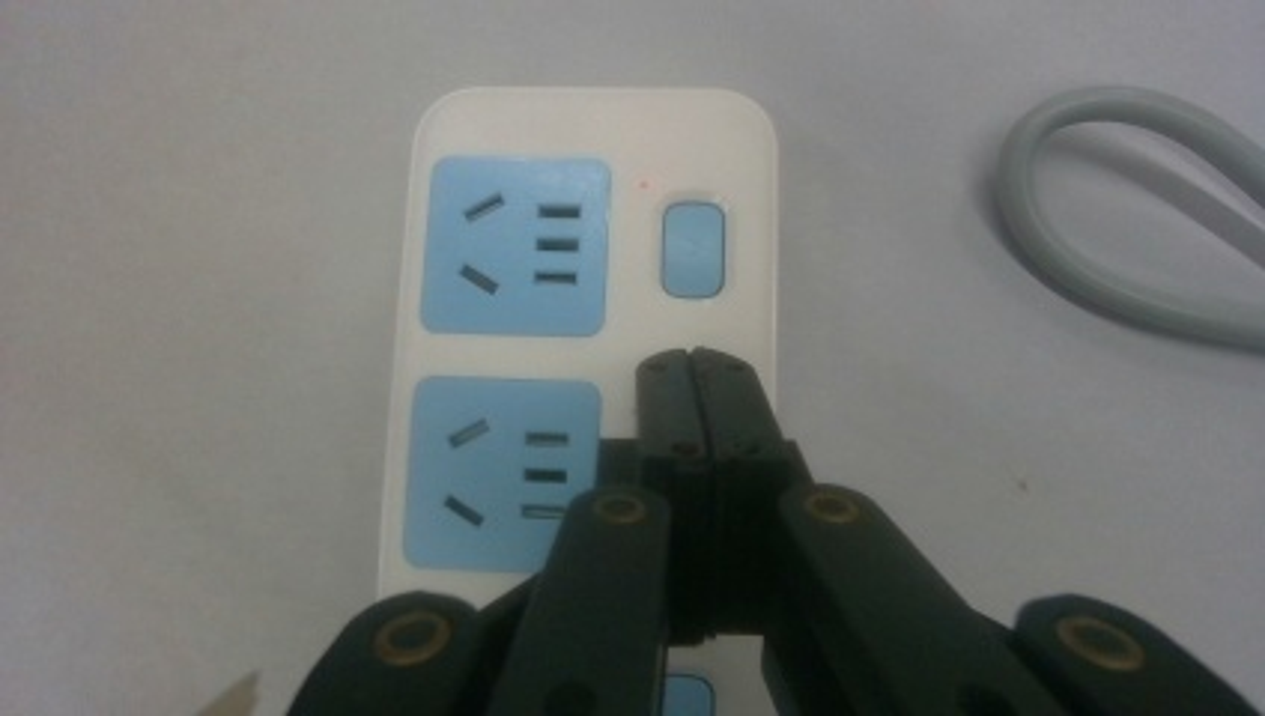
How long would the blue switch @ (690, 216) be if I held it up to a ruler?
Around 1.7 centimeters, longest side.
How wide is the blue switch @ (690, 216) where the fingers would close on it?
Just about 1.1 centimeters.
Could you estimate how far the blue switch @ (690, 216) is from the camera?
Approximately 12.1 centimeters.
